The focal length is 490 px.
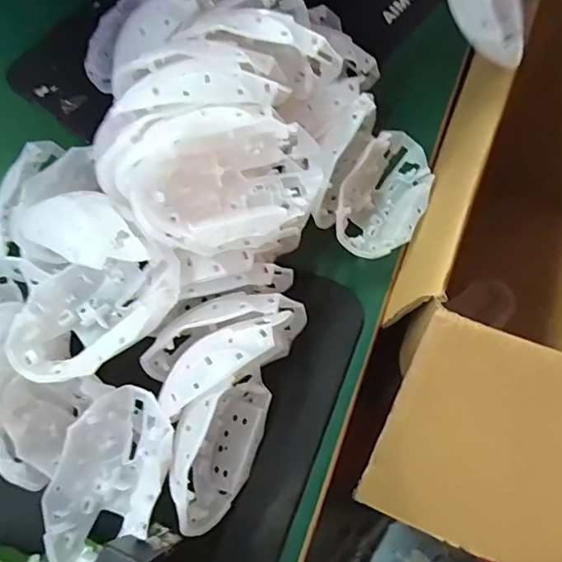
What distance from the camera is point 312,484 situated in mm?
357

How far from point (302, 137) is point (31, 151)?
0.730 ft

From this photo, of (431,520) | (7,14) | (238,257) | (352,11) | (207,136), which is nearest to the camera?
(207,136)

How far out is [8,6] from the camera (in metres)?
0.721

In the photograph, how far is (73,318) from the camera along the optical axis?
0.335 meters

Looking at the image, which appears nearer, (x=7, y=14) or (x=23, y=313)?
(x=23, y=313)

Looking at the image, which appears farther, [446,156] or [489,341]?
[446,156]

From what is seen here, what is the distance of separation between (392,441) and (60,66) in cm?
49.5

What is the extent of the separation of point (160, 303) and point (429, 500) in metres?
0.257

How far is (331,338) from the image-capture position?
1.297 feet

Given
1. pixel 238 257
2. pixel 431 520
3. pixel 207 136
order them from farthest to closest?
1. pixel 431 520
2. pixel 238 257
3. pixel 207 136

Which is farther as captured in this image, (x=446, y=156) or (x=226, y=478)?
(x=446, y=156)

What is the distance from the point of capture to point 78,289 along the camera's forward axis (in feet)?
1.096

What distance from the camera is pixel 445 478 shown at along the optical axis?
0.369 meters

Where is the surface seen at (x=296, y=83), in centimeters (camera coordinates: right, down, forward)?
(1.2, -15.2, 38.1)

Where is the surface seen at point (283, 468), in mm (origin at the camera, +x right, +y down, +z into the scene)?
(2, 135, 357)

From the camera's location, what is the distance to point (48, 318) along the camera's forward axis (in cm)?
32.8

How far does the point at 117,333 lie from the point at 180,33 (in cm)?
20.5

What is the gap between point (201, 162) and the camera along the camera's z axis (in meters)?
0.308

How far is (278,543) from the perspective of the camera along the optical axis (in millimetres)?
342

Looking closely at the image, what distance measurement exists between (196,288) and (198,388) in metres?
0.067

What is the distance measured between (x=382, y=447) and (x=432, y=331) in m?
0.115

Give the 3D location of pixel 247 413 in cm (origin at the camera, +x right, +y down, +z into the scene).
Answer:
(-2.4, 9.6, 35.7)
